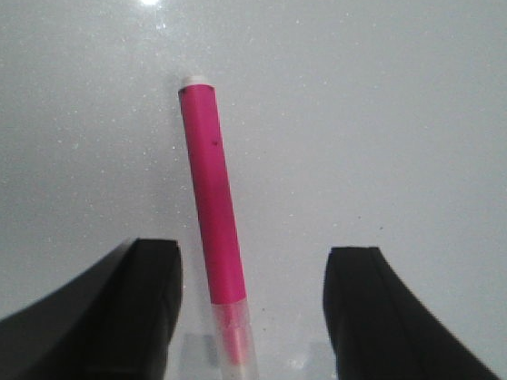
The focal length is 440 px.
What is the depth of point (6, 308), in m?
0.185
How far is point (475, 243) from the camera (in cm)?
21.2
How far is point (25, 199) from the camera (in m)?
0.190
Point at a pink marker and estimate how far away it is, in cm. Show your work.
Location: (196, 94)
Edge pixels: (201, 237), (236, 232)
Size in pixels = √((236 − 201)² + (237 − 232)²) = 35 px
Physical size ≈ 1.5 cm
Distance from the camera = focal length × physical size / size in pixels = 440 × 1.5 / 35 = 18.9 cm
